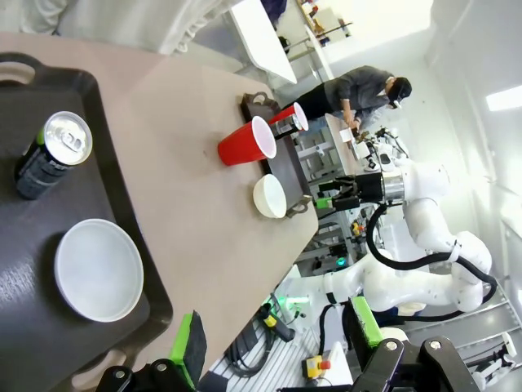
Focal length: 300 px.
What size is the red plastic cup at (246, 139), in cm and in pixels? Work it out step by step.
Actual size ≈ 12.7 cm
Edges: (217, 145), (272, 135)
Apparent size = √((272 - 217)² + (145 - 135)²) = 56 px
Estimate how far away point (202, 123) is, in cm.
64.6
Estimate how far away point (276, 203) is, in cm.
78.0
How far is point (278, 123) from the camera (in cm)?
85.9
